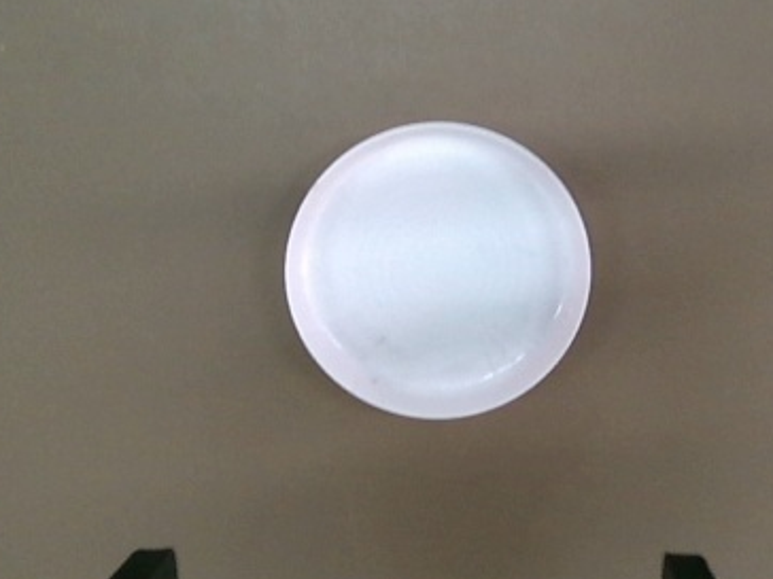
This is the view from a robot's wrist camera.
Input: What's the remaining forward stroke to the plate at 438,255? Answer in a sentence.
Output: The approach depth from the fingertips to the plate at 438,255 is about 14.1 inches.
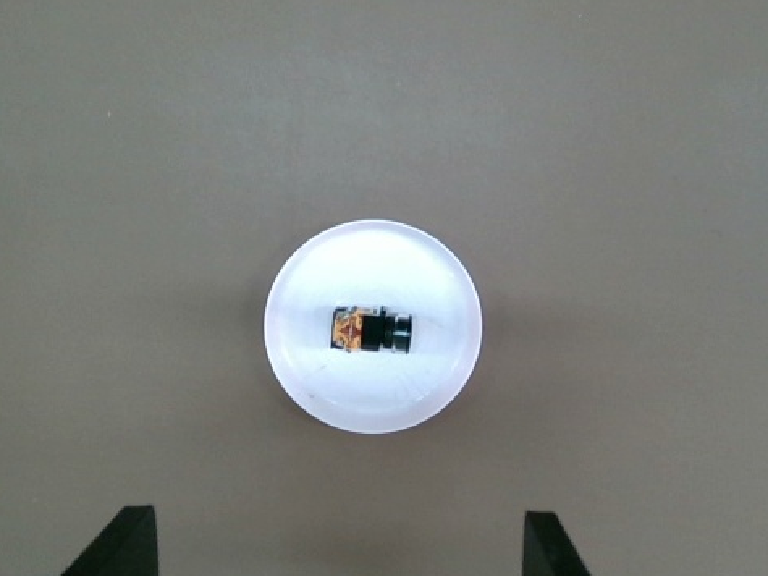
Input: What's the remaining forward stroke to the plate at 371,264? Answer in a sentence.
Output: The approach depth from the fingertips to the plate at 371,264 is about 15.2 inches.
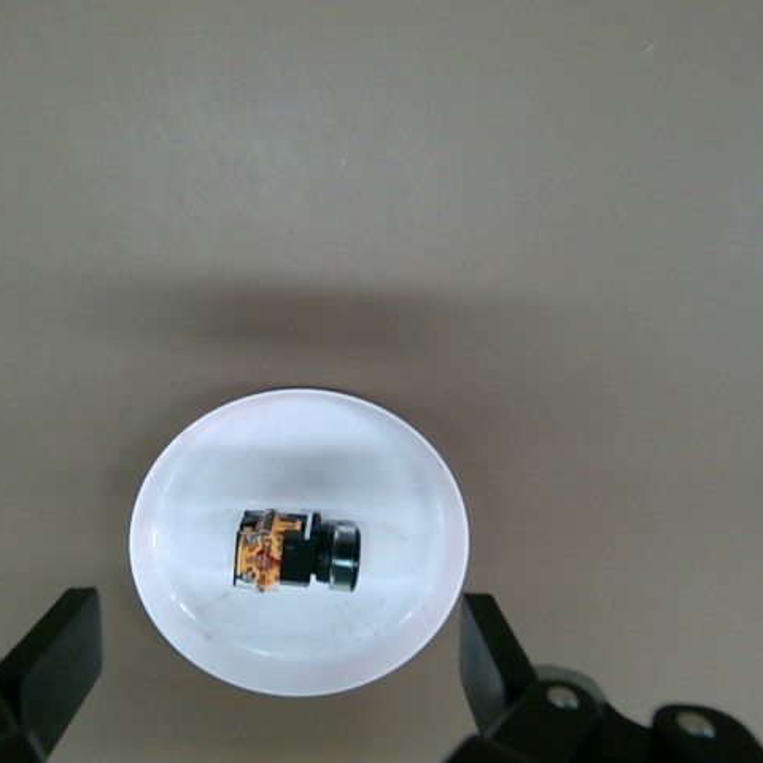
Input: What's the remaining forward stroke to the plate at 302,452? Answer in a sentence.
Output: The approach depth from the fingertips to the plate at 302,452 is about 7.1 inches.
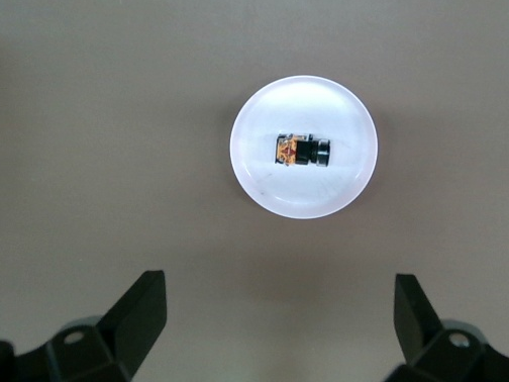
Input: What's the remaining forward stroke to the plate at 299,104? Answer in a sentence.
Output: The approach depth from the fingertips to the plate at 299,104 is about 13.5 inches.
